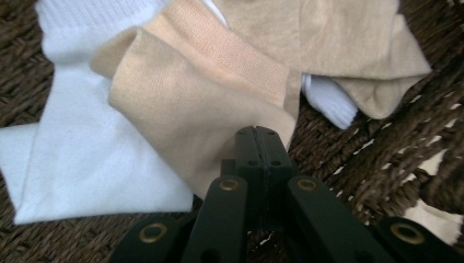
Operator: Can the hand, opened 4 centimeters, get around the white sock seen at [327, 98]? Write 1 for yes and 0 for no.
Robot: 1
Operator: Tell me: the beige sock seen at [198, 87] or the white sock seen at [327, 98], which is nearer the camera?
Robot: The beige sock.
